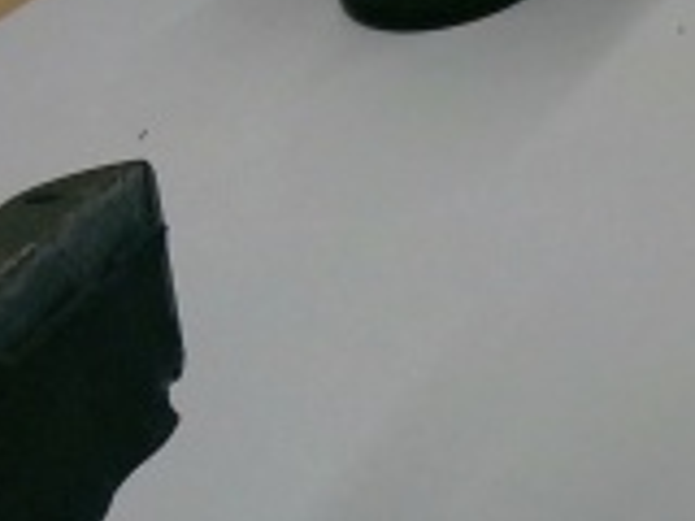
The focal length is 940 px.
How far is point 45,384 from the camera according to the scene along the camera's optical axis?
0.267 ft

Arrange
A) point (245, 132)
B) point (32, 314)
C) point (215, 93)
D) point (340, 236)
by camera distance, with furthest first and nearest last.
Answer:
point (215, 93), point (245, 132), point (340, 236), point (32, 314)

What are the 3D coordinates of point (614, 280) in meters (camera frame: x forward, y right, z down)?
(0.201, 0.059, 0.004)

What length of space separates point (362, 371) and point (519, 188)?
0.209ft

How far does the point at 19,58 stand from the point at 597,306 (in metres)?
0.280

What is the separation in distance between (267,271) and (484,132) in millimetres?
70

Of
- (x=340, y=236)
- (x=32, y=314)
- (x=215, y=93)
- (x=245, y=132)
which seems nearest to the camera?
(x=32, y=314)

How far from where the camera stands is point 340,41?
0.323 meters

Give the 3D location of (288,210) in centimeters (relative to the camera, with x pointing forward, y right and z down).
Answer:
(26.0, -1.4, -1.4)

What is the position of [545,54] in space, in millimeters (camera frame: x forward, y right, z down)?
(277, 60, -62)

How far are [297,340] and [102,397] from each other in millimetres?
134

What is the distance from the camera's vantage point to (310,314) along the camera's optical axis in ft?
0.743

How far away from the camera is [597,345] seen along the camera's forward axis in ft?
0.620

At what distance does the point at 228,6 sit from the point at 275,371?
0.198 meters

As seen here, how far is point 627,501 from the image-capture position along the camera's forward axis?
0.161 meters

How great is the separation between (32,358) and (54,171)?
9.81 inches

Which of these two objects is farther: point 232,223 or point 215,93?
point 215,93

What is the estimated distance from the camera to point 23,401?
79mm

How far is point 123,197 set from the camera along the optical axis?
94mm

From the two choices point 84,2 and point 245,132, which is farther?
point 84,2

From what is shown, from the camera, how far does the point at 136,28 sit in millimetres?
382

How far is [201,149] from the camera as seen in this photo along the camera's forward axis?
298 millimetres
